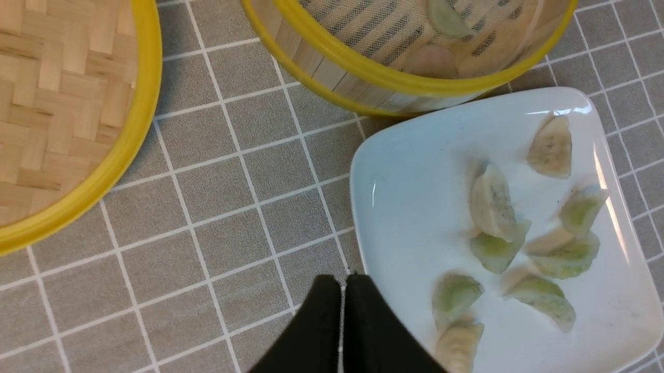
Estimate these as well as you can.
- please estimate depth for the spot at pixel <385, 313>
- 0.094 m.
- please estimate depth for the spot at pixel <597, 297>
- 0.392 m.
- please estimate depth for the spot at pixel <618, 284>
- 0.400 m.
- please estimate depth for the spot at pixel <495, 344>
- 0.358 m.
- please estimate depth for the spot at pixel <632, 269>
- 0.401 m.
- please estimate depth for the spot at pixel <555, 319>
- 0.370 m.
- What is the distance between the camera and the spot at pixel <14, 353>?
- 0.285 m.
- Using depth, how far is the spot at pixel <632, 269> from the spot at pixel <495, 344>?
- 0.147 m.
